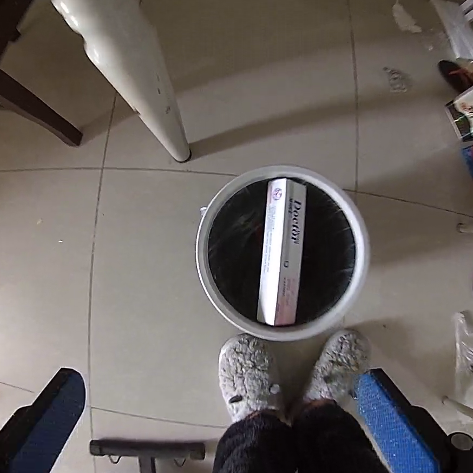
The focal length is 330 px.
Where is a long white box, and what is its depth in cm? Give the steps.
Position in the image: (283, 252)
Edges: (276, 325), (288, 179)
Size in the image = √((288 - 276)² + (325 - 179)²) = 146 px
True size ≈ 21.2 cm
Distance = focal length · true size / size in the image = 330 · 21.2 / 146 = 47.9 cm
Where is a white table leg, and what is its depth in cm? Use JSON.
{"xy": [129, 41], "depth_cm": 25.0}
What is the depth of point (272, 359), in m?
0.694
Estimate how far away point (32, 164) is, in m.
0.732
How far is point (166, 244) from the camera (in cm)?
73.5
